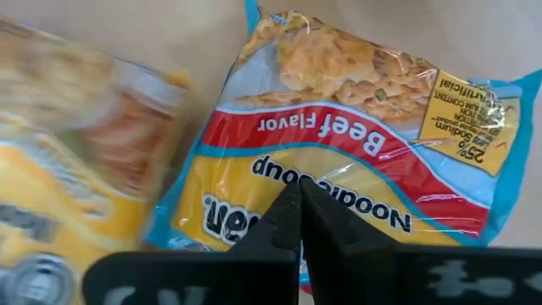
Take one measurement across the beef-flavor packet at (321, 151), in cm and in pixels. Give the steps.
True size ≈ 13.3 cm
Opposite edges: (207, 124), (515, 199)
Size in pixels = √((515 - 207)² + (199 - 124)²) = 317 px
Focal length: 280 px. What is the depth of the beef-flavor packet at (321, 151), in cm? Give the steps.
Depth = focal length · true size / size in pixels = 280 · 13.3 / 317 = 11.7 cm
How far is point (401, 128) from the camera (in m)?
0.113
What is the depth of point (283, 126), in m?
0.113
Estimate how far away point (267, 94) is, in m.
0.114
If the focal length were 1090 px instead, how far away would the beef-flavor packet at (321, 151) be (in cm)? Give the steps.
Depth = focal length · true size / size in pixels = 1090 · 13.3 / 317 = 45.7 cm
